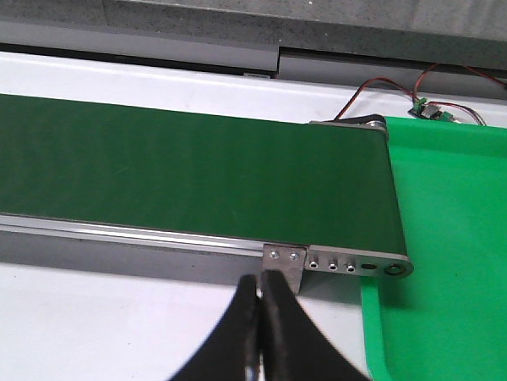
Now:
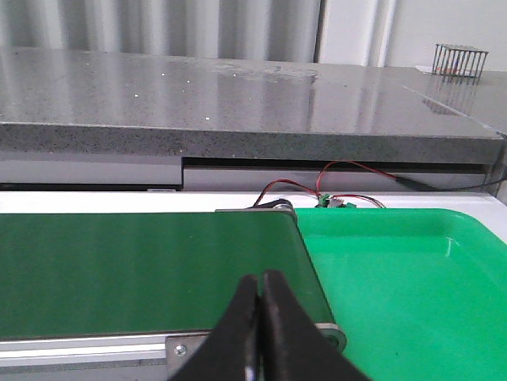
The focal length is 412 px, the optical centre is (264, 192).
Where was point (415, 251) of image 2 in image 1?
[502, 173]
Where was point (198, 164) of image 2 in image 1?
[294, 52]
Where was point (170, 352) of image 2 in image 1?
[266, 254]
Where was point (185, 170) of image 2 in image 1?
[281, 57]
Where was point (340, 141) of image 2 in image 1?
[452, 43]
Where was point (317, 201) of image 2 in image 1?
[412, 105]
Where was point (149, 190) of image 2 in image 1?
[244, 75]
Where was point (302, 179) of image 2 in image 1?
[401, 76]
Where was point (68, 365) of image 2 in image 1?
[191, 250]
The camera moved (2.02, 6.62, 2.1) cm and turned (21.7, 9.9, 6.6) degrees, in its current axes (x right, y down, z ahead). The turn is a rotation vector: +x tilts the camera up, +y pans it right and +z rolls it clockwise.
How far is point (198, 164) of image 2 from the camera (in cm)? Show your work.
In image 1: (294, 52)
Lens distortion: small
With the camera's turn undone = (294, 52) rotated by (-21.7, -9.9, -6.6) degrees = (215, 215)
Parallax in y = 215 - 164 = 51 px
Pixels from centre = 215 - 192 = 23 px
Depth = (focal length * move down - pixels from centre * move ahead) / parallax = (412 * 6.62 - 23 * 2.1) / 51 = (2727.44 - 48.3) / 51 = 2679.14 / 51 = 52.5 cm
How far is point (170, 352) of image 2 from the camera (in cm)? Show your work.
In image 1: (266, 254)
Lens distortion: small
With the camera's turn undone = (266, 254) rotated by (-21.7, -9.9, -6.6) degrees = (207, 438)
Parallax in y = 438 - 352 = 86 px
Pixels from centre = 438 - 192 = 246 px
Depth = (focal length * move down - pixels from centre * move ahead) / parallax = (412 * 6.62 - 246 * 2.1) / 86 = (2727.44 - 516.6) / 86 = 2210.84 / 86 = 25.7 cm
